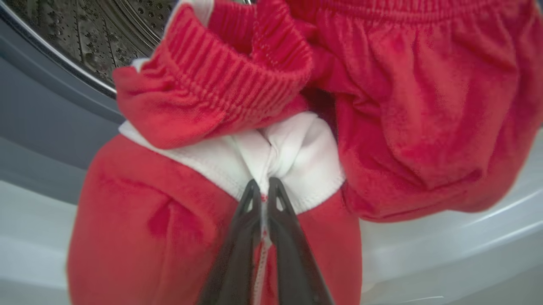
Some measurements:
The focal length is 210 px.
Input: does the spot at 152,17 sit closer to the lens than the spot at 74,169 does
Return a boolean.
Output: False
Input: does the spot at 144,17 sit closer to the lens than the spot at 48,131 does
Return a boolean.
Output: False
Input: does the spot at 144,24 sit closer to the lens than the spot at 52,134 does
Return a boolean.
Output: False
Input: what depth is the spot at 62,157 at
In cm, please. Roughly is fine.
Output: 10 centimetres.
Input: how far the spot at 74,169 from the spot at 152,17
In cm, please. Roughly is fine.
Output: 37 centimetres.
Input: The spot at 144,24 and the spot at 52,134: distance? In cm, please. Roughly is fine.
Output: 35 centimetres.
